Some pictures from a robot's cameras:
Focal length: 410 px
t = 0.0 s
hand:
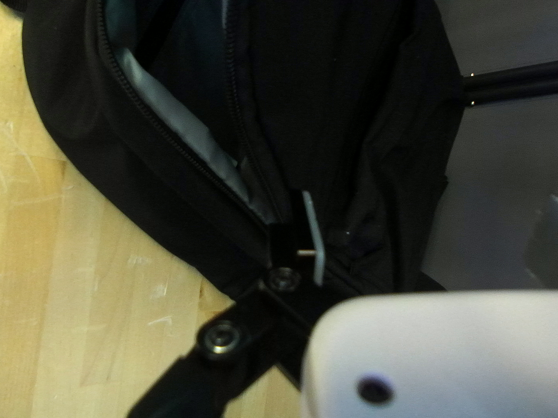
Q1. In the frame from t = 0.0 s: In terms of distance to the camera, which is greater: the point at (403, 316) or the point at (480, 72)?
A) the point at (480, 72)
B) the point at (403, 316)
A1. A)

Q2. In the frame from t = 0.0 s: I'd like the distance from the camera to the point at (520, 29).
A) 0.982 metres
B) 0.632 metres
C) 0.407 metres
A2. B)

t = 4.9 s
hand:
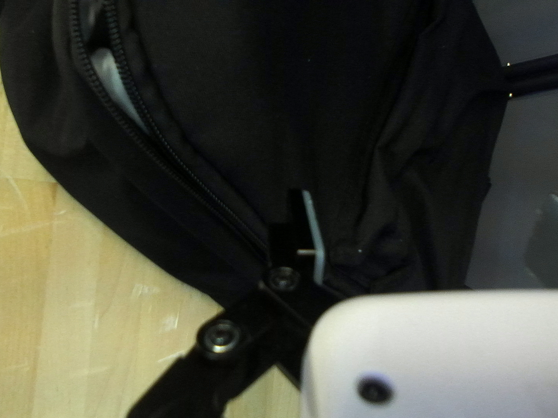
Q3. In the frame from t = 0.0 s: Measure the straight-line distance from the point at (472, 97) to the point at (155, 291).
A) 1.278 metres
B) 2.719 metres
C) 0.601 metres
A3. C)

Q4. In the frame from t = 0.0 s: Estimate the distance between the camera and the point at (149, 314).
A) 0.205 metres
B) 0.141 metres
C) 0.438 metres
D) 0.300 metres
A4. D)

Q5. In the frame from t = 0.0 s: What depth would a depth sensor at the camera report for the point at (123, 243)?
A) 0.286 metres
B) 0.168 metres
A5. A)

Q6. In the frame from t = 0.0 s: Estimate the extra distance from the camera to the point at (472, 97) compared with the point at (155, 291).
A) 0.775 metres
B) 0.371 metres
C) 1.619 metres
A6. B)

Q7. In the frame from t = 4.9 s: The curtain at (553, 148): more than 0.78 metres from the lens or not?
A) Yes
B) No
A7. B)

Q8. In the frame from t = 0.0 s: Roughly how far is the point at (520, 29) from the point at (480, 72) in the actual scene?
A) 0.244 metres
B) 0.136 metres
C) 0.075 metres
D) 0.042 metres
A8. C)

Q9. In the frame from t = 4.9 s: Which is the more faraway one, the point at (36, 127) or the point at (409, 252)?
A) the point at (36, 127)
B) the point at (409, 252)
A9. B)

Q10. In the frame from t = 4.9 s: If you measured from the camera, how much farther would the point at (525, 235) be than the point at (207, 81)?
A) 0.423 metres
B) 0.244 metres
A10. A)

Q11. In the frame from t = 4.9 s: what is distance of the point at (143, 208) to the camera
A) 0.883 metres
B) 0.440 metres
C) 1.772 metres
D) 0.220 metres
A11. D)

